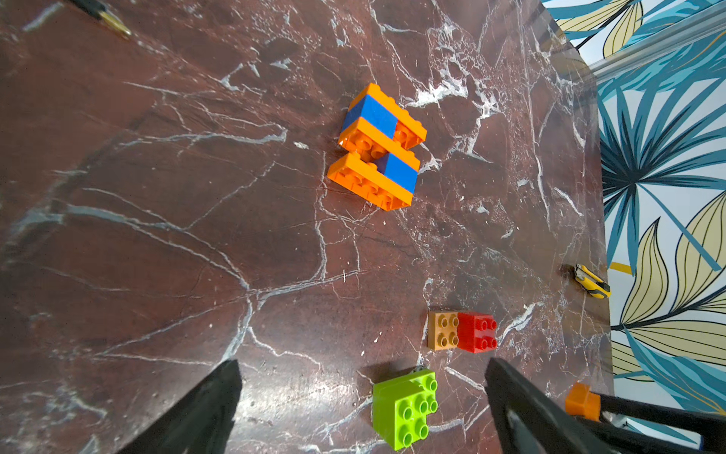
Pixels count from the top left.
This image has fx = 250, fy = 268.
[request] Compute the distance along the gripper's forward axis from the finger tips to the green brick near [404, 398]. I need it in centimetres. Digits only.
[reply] 5.3
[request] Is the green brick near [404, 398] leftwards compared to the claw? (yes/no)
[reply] no
